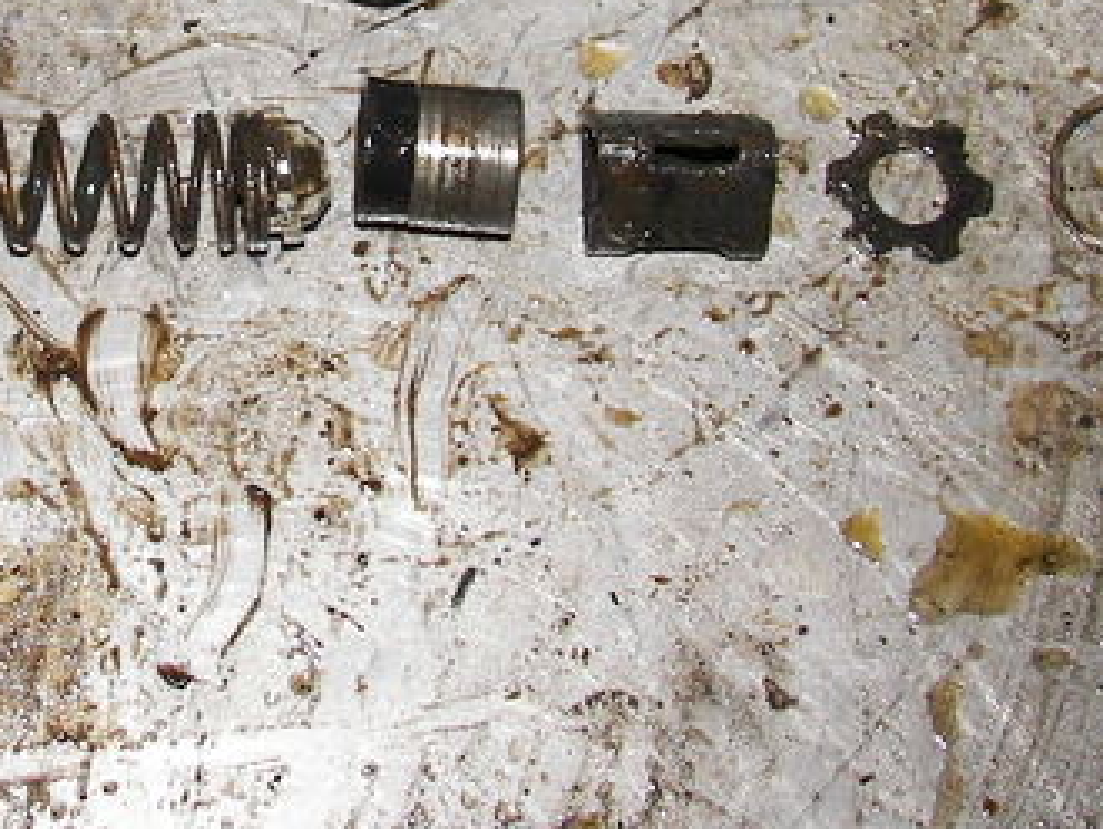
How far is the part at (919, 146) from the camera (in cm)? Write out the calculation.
Opposite edges: (825, 187), (993, 187)
Physical size ≈ 3.0 cm
Size in the image = 993 - 825 = 168 px
Focal length ≈ 2780 px
Distance from the camera = focal length · physical size / size in the image = 2780 · 3.0 / 168 = 49.6 cm
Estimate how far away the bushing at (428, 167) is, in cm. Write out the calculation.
Opposite edges: (354, 156), (525, 156)
Physical size ≈ 3.0 cm
Size in the image = 525 - 354 = 171 px
Distance from the camera = focal length · physical size / size in the image = 2780 · 3.0 / 171 = 48.8 cm
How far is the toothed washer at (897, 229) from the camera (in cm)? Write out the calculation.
Opposite edges: (825, 188), (993, 188)
Physical size ≈ 3.0 cm
Size in the image = 993 - 825 = 168 px
Distance from the camera = focal length · physical size / size in the image = 2780 · 3.0 / 168 = 49.6 cm
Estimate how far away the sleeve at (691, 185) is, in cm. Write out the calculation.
Opposite edges: (581, 183), (778, 183)
Physical size ≈ 3.5 cm
Size in the image = 778 - 581 = 197 px
Distance from the camera = focal length · physical size / size in the image = 2780 · 3.5 / 197 = 49.4 cm
